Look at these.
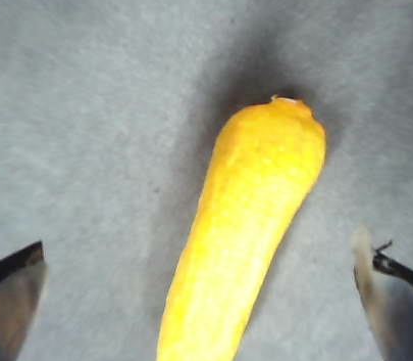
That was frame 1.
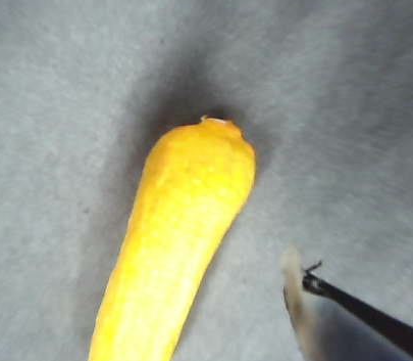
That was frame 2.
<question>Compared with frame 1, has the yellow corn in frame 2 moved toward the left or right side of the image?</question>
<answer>left</answer>
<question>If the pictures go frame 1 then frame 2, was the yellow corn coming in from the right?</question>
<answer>yes</answer>
